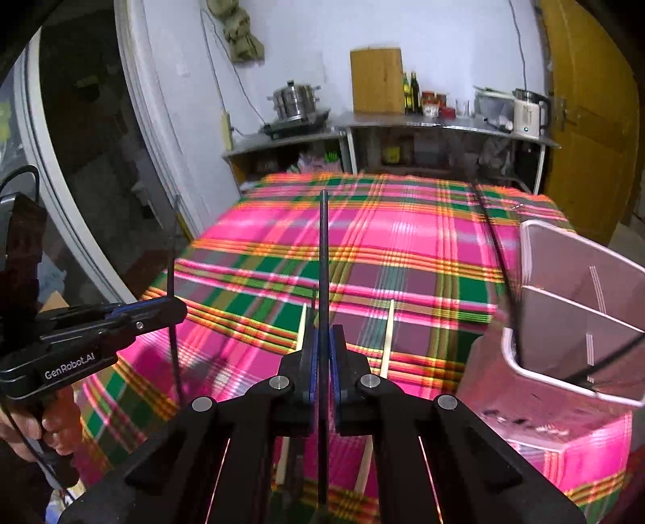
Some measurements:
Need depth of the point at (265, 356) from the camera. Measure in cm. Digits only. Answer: 25
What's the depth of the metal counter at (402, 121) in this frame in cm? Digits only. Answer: 98
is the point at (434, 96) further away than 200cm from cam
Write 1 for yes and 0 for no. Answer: 0
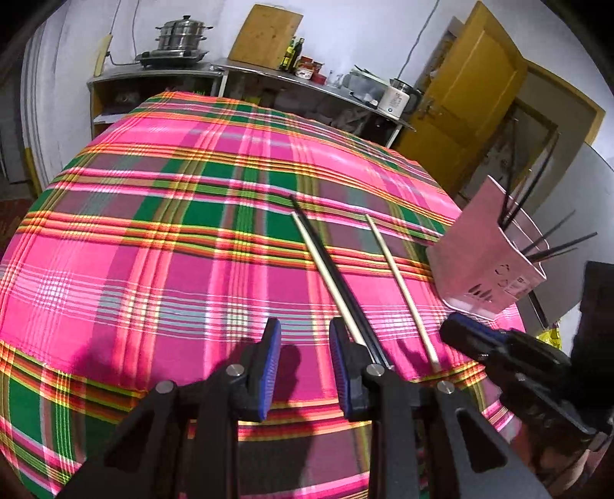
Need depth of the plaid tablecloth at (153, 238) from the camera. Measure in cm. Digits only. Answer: 16
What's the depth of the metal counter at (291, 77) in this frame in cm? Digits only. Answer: 94
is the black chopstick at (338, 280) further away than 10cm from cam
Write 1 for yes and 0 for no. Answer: 1
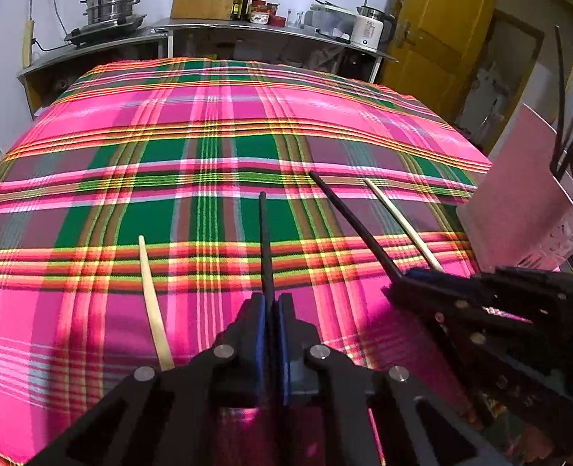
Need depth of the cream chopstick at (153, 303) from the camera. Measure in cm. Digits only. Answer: 11
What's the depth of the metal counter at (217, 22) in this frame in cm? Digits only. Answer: 82
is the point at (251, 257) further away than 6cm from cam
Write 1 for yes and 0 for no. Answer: 1
